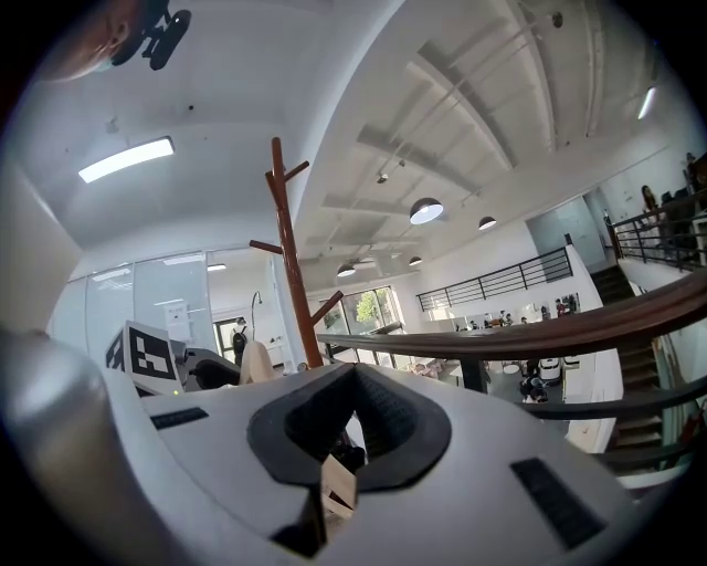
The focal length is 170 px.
Estimate the camera's range to point x=473, y=300.
(A) 1.18 m (B) 2.49 m (C) 5.25 m
Answer: (C)
How far apart, point to point, are point x=442, y=304 and point x=436, y=315?
(A) 0.29 m (B) 0.56 m
Answer: (B)
Guess how far point x=331, y=198 is from the lens.
(A) 0.39 m (B) 3.39 m (C) 0.81 m (D) 1.65 m
Answer: (B)
If I drew a straight line from point x=235, y=281 to point x=331, y=198, how long would it be?
(A) 1.96 m (B) 5.22 m (C) 3.20 m
Answer: (C)
please estimate depth for point x=235, y=281
(A) 3.81 m (B) 7.15 m
Answer: (A)
Given point x=442, y=304 and point x=230, y=278, return the one closer to the camera.
(A) point x=230, y=278 (B) point x=442, y=304
Answer: (A)
Distance of point x=436, y=315 from the lens?
(A) 6.51 m (B) 23.56 m (C) 12.39 m (D) 3.43 m
Answer: (A)
What's the camera depth reading for point x=325, y=167?
(A) 0.31 m (B) 0.57 m (C) 1.06 m
Answer: (C)
